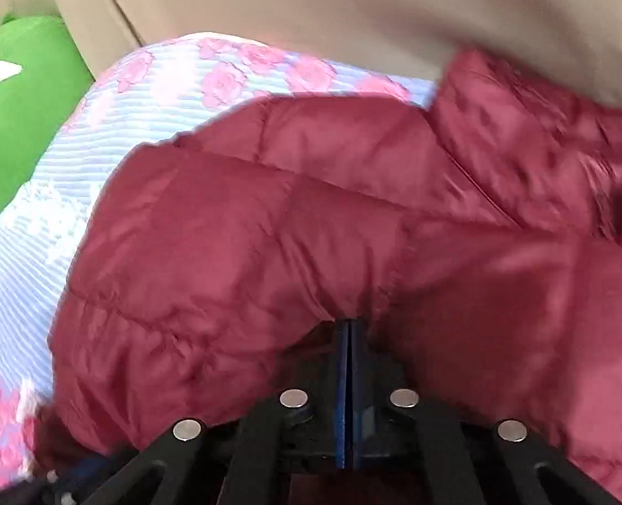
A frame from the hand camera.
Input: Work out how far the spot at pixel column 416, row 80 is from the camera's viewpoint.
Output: It's 21.8 cm away.
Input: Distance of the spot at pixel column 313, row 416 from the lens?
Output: The camera is 7.4 cm from the spot at pixel column 313, row 416.
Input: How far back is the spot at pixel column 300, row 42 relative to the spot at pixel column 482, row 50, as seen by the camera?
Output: About 7.1 cm.
